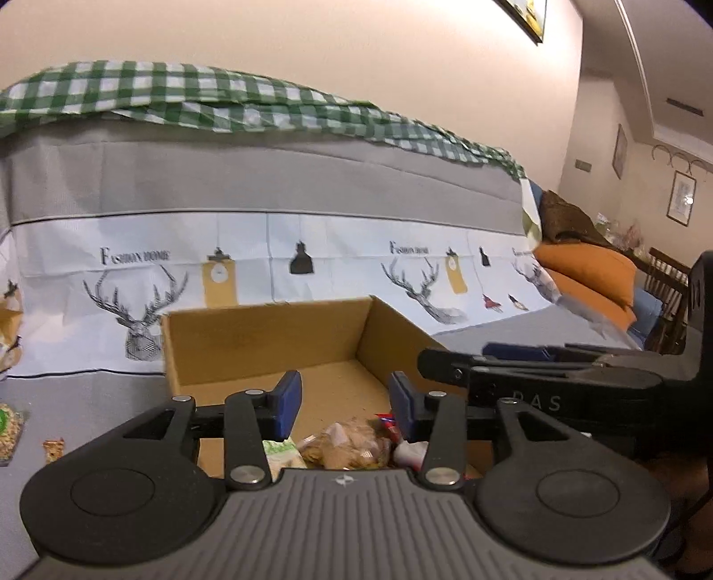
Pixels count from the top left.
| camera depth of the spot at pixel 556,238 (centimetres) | 117 |
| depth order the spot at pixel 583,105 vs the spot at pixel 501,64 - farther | spot at pixel 583,105 |
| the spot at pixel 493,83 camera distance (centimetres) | 104 |
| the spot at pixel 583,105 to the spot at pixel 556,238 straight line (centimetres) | 205 |
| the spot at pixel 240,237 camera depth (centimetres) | 58 |
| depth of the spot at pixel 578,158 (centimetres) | 221 |
